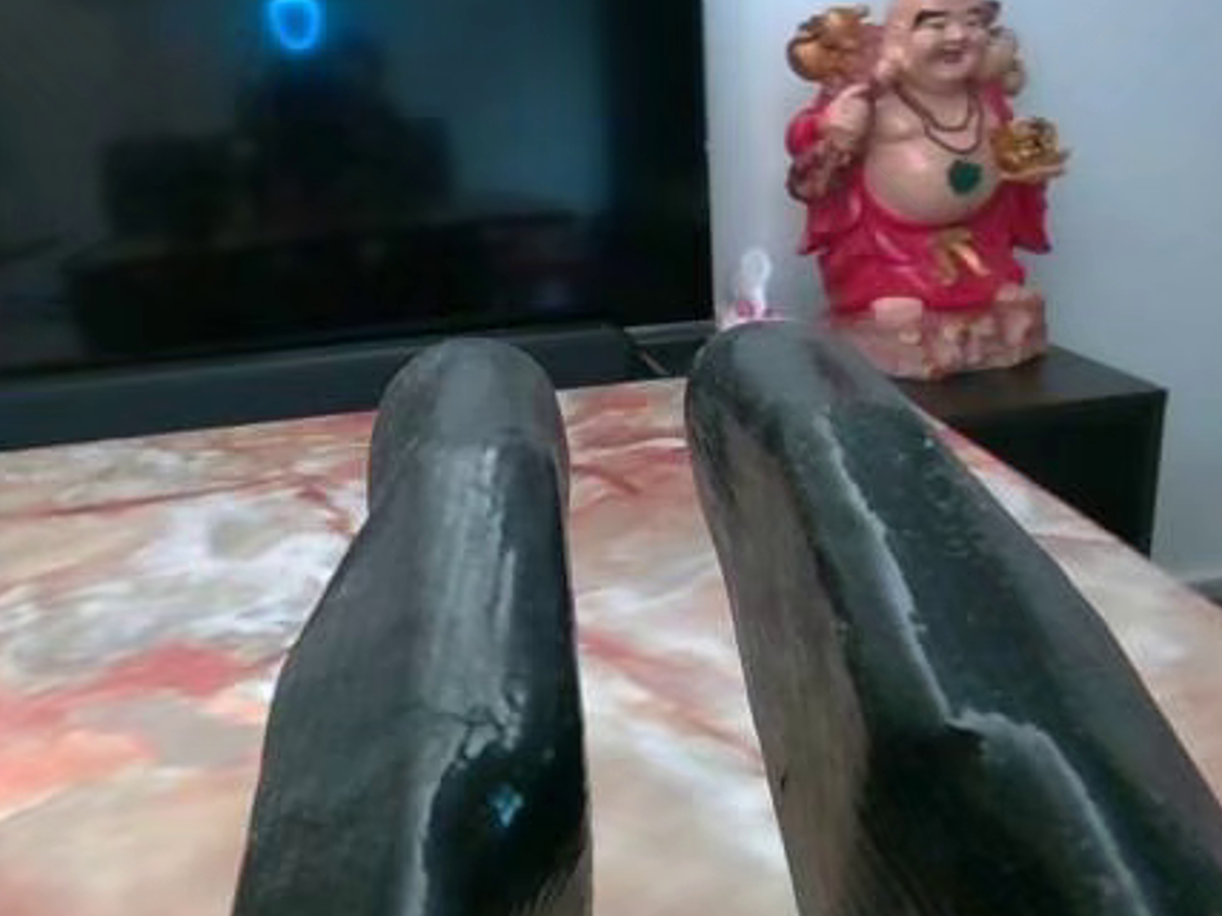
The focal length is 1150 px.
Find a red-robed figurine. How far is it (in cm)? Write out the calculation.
Location: (920, 178)
Opposite edges: (805, 204), (1066, 151)
Apparent size = √((1066 - 805)² + (204 - 151)²) = 266 px
True size ≈ 30.5 cm
Depth = focal length × true size / apparent size = 1150 × 30.5 / 266 = 131.9 cm
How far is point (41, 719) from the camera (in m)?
0.433
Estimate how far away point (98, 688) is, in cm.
45.1
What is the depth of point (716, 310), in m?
1.428
